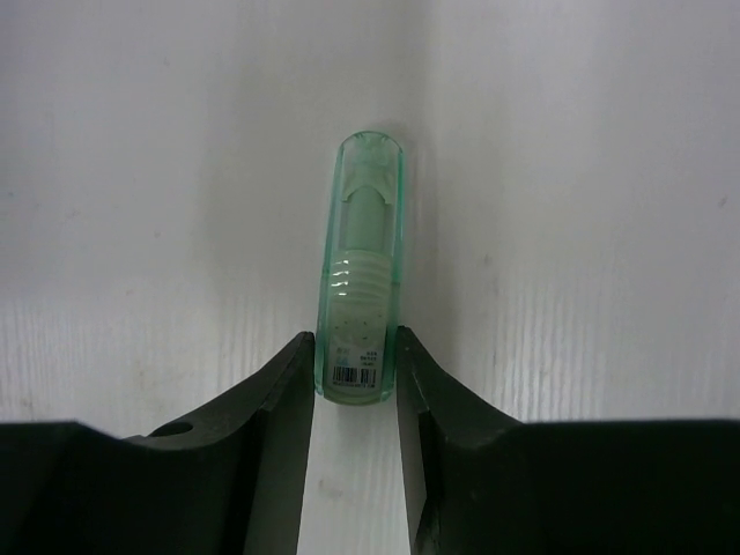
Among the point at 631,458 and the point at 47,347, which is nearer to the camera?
the point at 631,458

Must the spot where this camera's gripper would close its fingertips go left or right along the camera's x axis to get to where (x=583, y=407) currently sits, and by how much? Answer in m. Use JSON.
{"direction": "right", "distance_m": 0.072}

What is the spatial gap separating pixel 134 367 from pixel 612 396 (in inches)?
6.46

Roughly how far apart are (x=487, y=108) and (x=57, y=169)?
0.151 metres

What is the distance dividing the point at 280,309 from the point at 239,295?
0.015 meters

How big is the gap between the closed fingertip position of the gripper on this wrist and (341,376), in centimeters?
1.8

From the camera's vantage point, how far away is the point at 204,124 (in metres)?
0.153

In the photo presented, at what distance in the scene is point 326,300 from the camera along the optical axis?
0.136m

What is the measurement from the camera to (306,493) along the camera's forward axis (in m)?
0.161

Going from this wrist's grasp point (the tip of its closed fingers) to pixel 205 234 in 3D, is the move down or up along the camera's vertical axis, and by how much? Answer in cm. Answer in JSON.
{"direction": "up", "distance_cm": 3.5}

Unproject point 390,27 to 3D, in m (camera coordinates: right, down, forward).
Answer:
(0.006, -0.079, 0.141)

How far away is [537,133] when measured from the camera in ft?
0.453

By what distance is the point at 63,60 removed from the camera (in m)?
0.159

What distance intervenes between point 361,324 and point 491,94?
0.264ft

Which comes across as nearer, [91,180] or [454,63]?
[454,63]

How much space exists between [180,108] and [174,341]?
8.1 centimetres

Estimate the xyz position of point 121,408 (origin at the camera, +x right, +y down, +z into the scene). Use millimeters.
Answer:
(-93, 48, 169)

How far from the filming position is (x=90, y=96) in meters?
0.158

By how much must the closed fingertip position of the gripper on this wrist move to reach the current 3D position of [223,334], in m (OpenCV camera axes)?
(-0.047, 0.000, 0.010)

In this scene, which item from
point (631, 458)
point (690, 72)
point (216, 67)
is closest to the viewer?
point (631, 458)

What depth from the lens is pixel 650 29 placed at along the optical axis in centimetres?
13.1

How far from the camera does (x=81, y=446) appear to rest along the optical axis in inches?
1.32

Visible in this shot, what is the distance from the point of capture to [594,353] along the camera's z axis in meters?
0.142

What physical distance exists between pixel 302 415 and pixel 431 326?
0.187 ft

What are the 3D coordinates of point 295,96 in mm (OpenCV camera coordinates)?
(-25, -60, 148)

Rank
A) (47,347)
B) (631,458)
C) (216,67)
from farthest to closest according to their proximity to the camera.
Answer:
1. (47,347)
2. (216,67)
3. (631,458)
